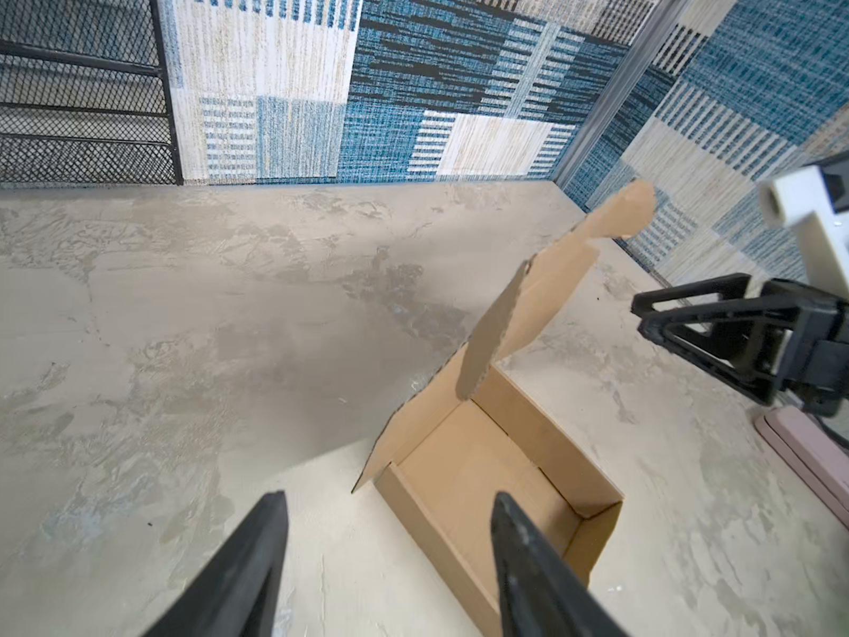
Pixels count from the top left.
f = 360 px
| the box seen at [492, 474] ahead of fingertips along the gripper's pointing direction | 17.5 cm |
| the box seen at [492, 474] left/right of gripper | right |
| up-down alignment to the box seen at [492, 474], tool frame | down: 19.9 cm |
